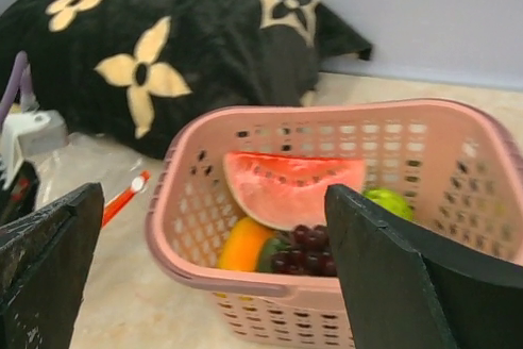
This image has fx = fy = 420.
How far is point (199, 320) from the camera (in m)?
0.456
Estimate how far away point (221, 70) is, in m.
0.542
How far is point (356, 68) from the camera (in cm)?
73.2
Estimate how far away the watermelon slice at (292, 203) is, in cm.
44.3
